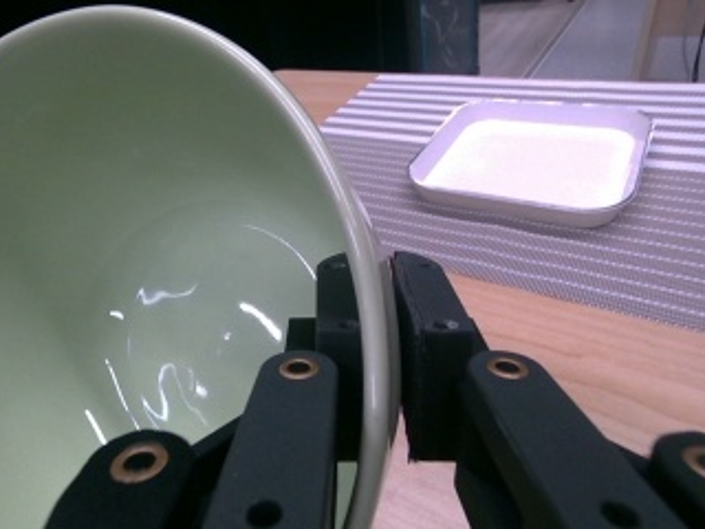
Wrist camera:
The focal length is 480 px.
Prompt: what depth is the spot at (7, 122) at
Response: Approximately 5.1in

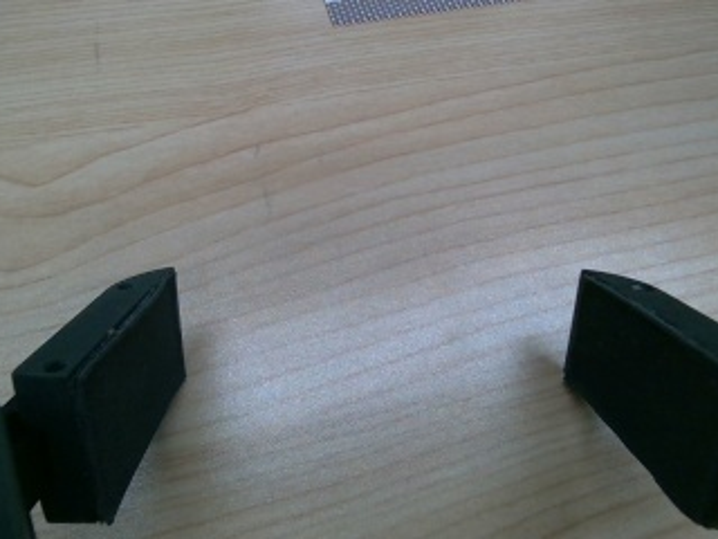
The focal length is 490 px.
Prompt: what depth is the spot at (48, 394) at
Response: Approximately 2.3in

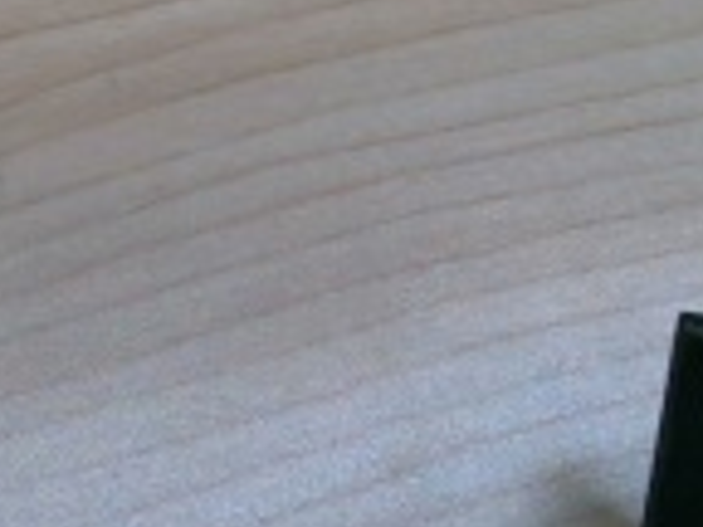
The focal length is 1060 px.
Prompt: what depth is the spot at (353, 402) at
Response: Approximately 4.5in

